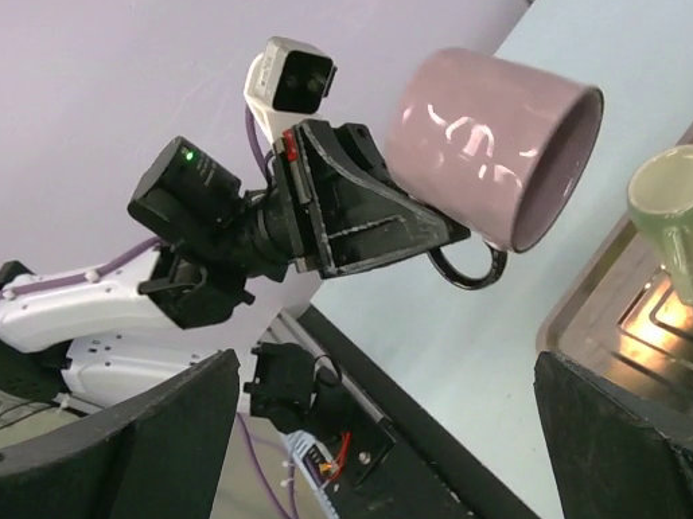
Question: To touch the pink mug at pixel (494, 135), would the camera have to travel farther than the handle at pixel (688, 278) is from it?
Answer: No.

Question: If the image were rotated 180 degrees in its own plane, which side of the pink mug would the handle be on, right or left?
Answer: Left.

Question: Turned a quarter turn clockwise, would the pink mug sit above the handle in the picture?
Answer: Yes.

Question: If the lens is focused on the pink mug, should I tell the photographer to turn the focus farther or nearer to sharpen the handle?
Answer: Farther.

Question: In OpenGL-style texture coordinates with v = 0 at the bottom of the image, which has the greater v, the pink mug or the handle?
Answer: The pink mug.

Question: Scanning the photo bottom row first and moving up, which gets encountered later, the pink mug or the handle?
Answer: The pink mug.

